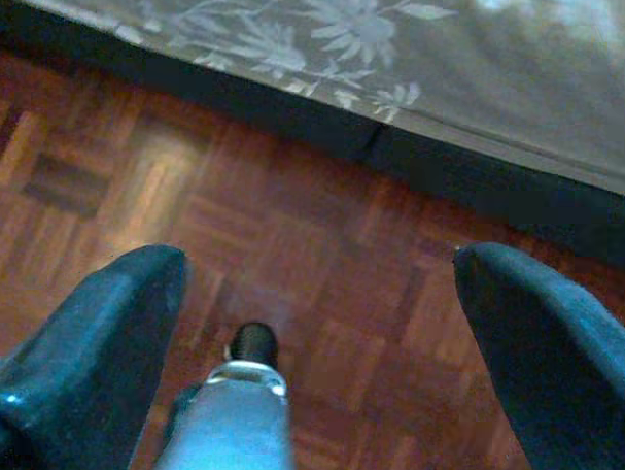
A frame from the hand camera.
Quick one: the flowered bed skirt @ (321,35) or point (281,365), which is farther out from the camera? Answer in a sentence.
Comparing how far point (281,365) and the flowered bed skirt @ (321,35) are from the camera, the farther is point (281,365).

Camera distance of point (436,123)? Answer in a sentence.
The camera is separated from point (436,123) by 42.3 cm.

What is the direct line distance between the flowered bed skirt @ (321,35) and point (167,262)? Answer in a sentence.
The Euclidean distance from the flowered bed skirt @ (321,35) to point (167,262) measures 33.4 cm.

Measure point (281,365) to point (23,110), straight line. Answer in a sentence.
The Euclidean distance from point (281,365) to point (23,110) measures 58.1 cm.

